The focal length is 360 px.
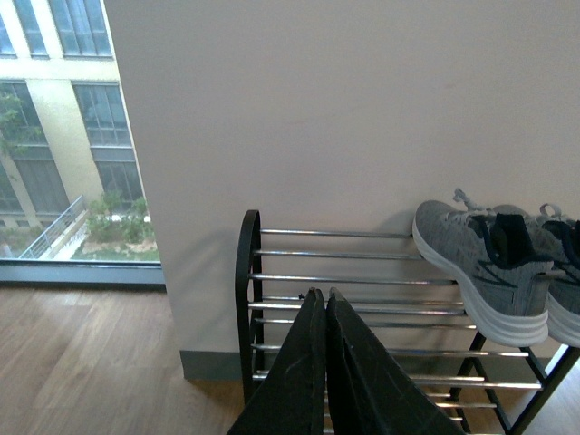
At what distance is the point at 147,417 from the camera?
2.759 ft

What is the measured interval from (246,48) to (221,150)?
15.4 centimetres

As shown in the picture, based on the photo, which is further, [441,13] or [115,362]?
[115,362]

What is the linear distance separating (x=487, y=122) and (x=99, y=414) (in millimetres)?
1001

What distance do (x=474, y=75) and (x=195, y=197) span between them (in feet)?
1.490

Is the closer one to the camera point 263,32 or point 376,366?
point 376,366

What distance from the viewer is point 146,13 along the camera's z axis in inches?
18.03

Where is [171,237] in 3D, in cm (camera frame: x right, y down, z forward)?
(-21.2, 2.7, 65.0)

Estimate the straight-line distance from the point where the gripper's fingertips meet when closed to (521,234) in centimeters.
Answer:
41.0

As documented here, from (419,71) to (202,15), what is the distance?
0.295 m

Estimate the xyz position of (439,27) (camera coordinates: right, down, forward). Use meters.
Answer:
(0.192, -0.249, 0.458)

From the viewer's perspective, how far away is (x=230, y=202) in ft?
1.990

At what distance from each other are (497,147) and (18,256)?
57.97 inches

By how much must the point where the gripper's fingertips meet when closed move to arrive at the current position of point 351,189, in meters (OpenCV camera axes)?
(0.090, -0.074, 0.482)

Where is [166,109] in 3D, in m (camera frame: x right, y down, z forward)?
(-0.181, -0.166, 0.528)

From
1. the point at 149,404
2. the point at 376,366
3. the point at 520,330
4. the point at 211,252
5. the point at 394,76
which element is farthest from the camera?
the point at 149,404

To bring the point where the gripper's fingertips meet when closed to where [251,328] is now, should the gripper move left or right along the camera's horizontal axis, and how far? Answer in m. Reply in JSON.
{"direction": "left", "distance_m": 0.065}

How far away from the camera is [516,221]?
0.423 meters

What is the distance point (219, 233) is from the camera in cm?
64.0

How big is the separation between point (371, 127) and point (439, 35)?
0.467ft

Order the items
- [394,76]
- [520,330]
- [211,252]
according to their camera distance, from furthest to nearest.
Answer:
1. [211,252]
2. [394,76]
3. [520,330]

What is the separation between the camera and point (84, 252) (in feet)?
4.076

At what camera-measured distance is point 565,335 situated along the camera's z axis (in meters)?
0.405

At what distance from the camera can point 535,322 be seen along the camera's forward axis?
0.383 meters

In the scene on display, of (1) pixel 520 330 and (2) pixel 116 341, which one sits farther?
(2) pixel 116 341

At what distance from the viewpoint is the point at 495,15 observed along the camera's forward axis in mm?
449

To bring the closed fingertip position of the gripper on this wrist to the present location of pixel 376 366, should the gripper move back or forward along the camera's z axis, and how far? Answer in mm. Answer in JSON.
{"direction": "back", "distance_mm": 33}
